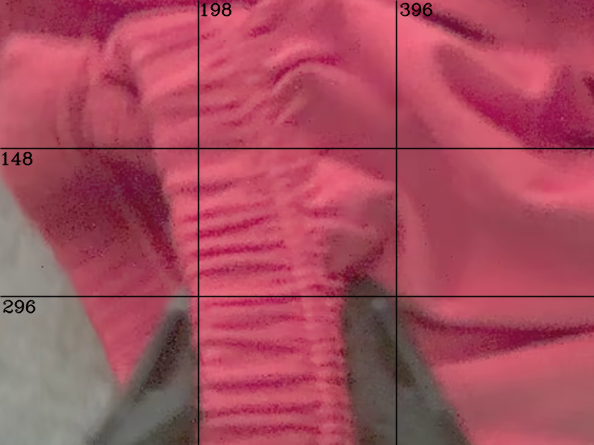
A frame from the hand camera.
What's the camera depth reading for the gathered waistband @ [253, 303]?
It's 9.1 cm away.

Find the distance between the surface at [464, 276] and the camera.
I'd say 9.7 cm.

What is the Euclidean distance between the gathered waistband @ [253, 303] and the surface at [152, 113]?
Looks like 3.1 cm.

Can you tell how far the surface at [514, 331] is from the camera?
Looks like 9.8 cm.

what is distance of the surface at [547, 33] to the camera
Looks like 10.4 cm.

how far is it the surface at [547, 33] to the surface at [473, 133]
2.2 cm

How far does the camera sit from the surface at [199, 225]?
Looks like 9.4 cm.

